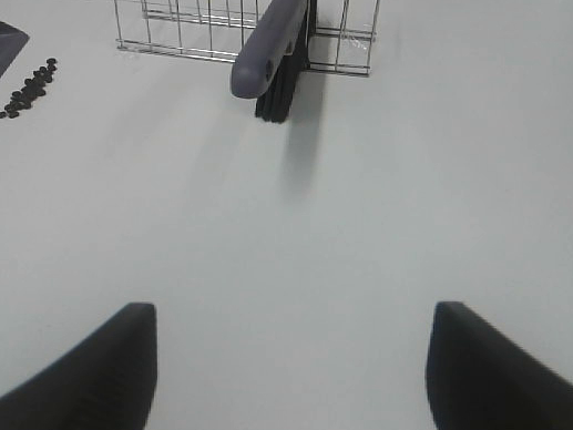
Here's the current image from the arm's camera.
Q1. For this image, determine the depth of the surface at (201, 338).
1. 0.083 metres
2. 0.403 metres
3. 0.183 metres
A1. 2.

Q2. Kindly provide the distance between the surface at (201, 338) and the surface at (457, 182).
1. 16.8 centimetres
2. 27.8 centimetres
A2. 2.

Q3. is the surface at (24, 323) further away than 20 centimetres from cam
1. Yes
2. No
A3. 1.

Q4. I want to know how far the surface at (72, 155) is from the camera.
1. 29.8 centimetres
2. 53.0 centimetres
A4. 2.

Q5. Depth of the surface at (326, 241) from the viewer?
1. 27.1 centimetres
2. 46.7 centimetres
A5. 2.

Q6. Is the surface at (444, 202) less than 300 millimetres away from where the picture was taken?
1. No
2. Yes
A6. 1.

